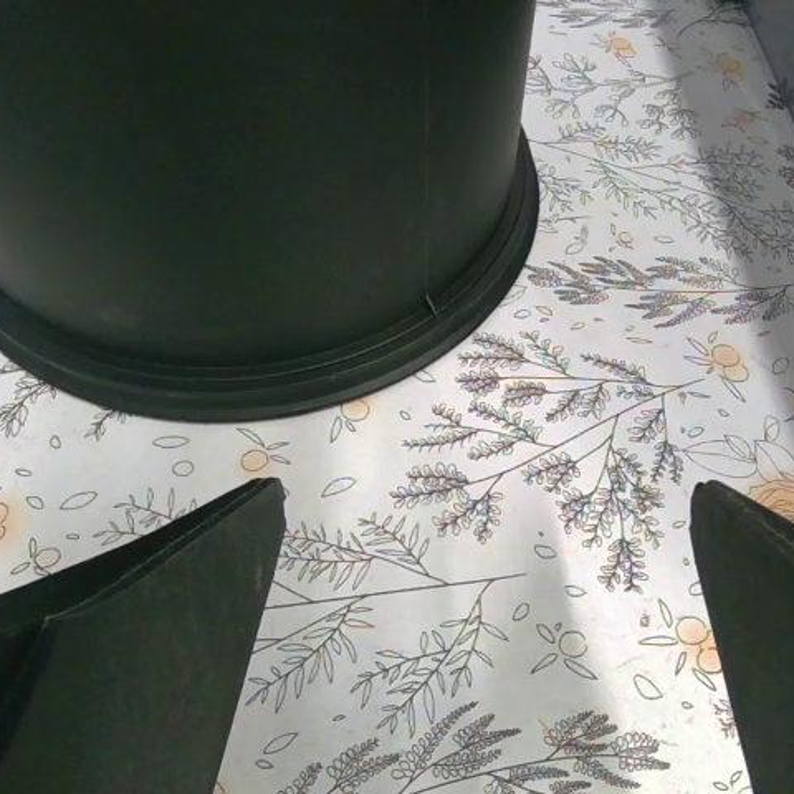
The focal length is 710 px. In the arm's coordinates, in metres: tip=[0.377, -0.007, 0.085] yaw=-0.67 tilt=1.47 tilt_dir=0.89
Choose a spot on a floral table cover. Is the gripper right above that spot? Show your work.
Floral table cover: at (488, 660)
Spot straight below the gripper: (470, 609)
Offset right in the picture ≈ 0.006 m
Offset up in the picture ≈ -0.014 m
Picture right, in the arm's axes = (cos(yaw), sin(yaw)) = (cos(-0.67), sin(-0.67)) = (0.784, -0.621)
Picture up, in the arm's axes = (-sin(yaw), cos(yaw)) = (0.621, 0.784)
Move = offset right · picture right + offset up · picture up = 0.006 · (0.784, -0.621) + (-0.014) · (0.621, 0.784) = (-0.004, -0.015) m
Goal = tip + move = (0.377, -0.007) + (-0.004, -0.015) = (0.373, -0.022) m
Length of the move = √((-0.004)² + (-0.015)²) = 0.016 m
Lined up (within 0.02 m)? 0.016 < 0.02, so yes
